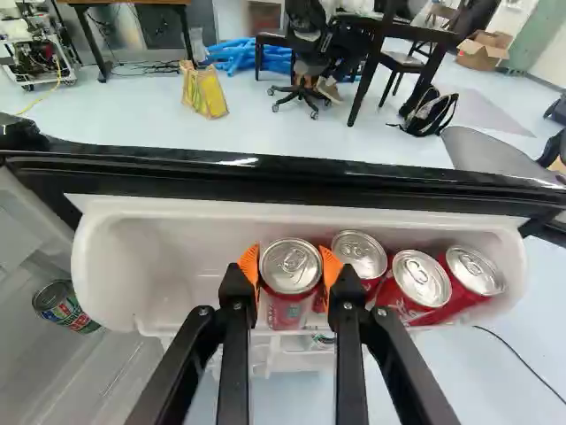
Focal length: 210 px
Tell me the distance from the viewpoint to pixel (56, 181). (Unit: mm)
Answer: 146
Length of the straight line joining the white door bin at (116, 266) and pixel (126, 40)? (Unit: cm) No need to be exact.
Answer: 344
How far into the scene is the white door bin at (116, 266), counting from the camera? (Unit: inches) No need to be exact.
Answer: 7
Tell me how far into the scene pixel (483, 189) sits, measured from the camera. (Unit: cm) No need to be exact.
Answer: 17
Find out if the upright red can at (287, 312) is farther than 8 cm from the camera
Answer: yes
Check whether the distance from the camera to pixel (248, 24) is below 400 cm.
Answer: yes
